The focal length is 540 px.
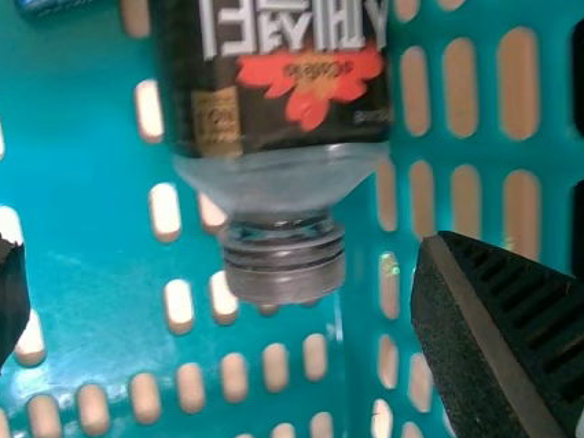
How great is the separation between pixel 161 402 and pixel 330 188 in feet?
0.395

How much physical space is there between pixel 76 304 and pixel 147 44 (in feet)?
0.319

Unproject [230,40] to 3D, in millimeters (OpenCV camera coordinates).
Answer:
(-15, -43, 128)

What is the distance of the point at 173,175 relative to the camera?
0.194 metres

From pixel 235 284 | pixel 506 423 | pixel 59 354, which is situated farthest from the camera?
pixel 59 354

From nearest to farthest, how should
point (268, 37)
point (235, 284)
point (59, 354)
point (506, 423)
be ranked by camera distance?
point (506, 423) → point (268, 37) → point (235, 284) → point (59, 354)

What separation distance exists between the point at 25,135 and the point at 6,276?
0.090 m

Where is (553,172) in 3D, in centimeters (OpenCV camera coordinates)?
(5.9, -1.1, 12.6)

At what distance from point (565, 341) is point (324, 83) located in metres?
0.081

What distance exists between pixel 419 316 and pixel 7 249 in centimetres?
8.7

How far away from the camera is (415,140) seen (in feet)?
0.533

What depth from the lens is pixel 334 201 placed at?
15.7 centimetres

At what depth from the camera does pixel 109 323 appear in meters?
0.198

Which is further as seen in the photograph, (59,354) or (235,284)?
(59,354)

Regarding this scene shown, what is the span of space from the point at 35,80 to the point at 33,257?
6.2cm

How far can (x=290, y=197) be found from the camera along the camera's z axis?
14.7 centimetres

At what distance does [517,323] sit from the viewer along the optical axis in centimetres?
9.0

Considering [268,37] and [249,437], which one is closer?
[268,37]

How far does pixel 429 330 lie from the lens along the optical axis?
0.111 m

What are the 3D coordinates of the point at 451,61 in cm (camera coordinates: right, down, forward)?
(4.2, -4.2, 14.3)

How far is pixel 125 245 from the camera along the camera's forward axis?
0.636ft

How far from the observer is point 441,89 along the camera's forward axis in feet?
0.488

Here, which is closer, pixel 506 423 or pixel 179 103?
pixel 506 423
